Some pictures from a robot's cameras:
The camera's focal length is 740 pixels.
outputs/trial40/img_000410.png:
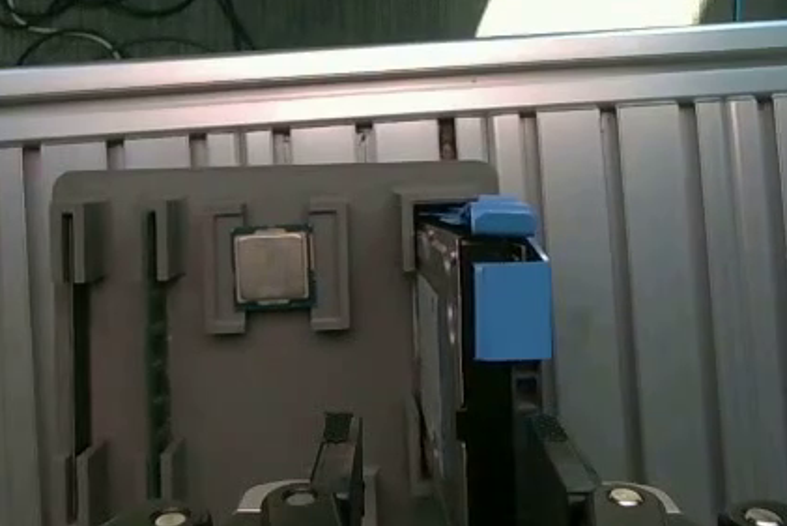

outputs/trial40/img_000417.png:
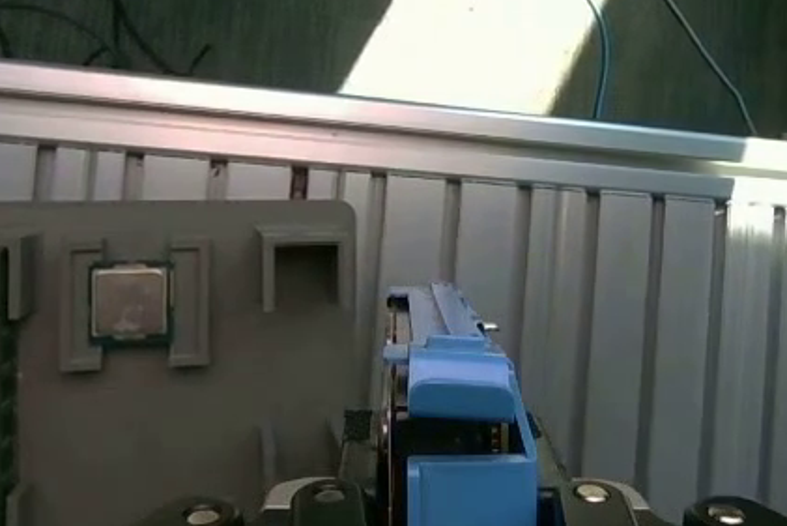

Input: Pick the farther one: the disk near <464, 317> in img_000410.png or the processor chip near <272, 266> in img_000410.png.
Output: The processor chip
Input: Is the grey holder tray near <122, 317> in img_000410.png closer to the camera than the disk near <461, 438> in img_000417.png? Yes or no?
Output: No
